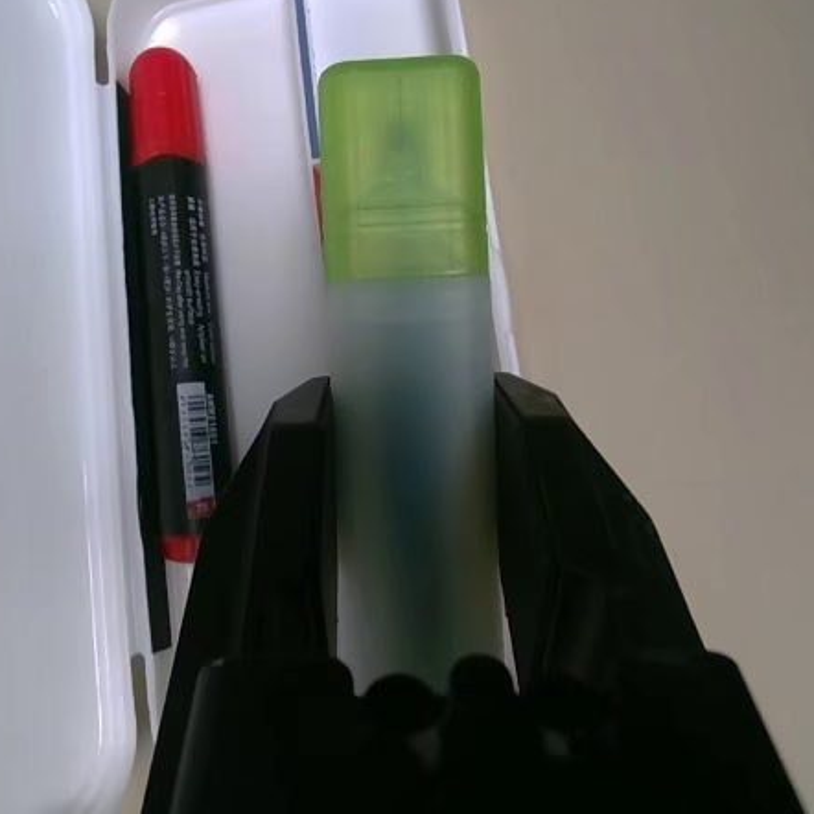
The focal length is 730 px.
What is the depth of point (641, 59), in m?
0.169
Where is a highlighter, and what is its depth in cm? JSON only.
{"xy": [404, 317], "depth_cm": 10.5}
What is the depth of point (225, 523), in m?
0.086
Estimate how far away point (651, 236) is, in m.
0.163
